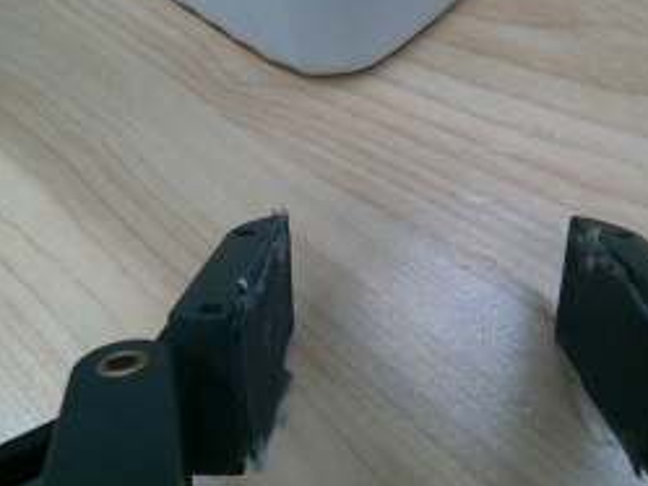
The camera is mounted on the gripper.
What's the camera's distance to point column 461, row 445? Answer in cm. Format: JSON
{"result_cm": 9.5}
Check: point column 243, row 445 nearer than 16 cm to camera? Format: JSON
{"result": true}
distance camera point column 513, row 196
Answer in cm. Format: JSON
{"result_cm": 11.9}
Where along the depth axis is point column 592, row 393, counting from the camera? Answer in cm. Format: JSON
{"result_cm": 9.1}
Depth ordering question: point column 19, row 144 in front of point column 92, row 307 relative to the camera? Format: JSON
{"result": false}
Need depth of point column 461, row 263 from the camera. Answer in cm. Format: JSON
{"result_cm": 11.2}
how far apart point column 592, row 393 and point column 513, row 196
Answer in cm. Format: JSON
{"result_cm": 4.5}
